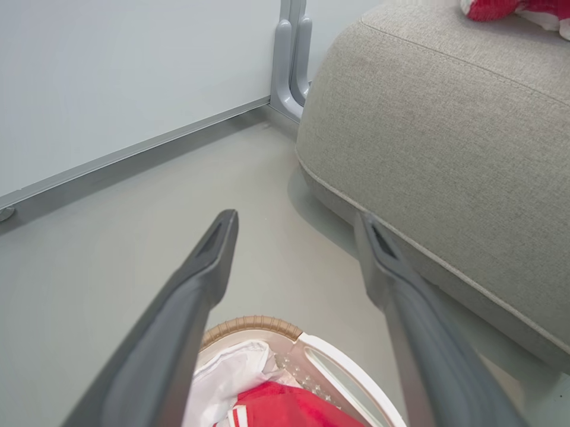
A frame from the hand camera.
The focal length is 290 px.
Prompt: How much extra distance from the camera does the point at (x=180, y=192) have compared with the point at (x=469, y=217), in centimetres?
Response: 22.9

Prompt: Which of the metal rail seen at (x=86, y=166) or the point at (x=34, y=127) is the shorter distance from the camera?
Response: point at (x=34, y=127)

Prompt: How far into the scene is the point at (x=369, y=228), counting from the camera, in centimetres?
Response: 9.5

